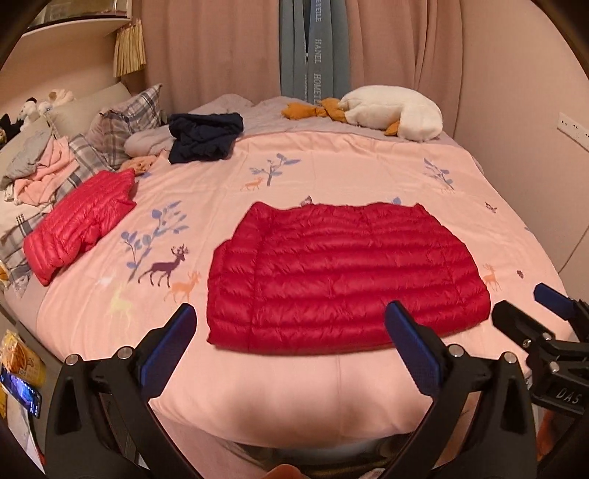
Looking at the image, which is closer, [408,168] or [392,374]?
[392,374]

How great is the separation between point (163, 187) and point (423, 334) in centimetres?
76.9

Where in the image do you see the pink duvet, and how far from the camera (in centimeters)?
[331,173], 66.1 centimeters

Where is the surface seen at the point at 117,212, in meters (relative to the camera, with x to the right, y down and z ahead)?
(-0.504, -0.078, 0.514)

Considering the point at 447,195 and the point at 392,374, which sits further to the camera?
the point at 447,195

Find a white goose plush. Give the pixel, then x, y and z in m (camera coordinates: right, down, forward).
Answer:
(394,111), at (0.427, -0.535, 0.765)

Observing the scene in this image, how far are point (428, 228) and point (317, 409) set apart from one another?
1.109ft

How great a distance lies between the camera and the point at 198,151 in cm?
74.1

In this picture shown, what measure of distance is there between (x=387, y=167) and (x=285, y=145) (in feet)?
1.23

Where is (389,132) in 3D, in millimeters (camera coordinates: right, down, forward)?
(409, -448, 814)

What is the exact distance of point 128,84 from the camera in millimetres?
1075

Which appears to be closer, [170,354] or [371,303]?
[170,354]

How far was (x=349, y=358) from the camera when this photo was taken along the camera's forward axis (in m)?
0.26

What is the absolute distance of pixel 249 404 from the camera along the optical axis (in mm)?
222

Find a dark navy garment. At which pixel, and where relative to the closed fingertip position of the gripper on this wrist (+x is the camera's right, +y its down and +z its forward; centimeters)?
(203,136), offset (-32.8, -41.5, 60.3)

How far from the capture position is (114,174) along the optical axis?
0.60m

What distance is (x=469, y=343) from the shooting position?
0.25m

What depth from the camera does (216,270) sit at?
323 mm

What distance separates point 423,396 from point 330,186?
53.8 centimetres

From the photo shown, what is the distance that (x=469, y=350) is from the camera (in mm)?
238
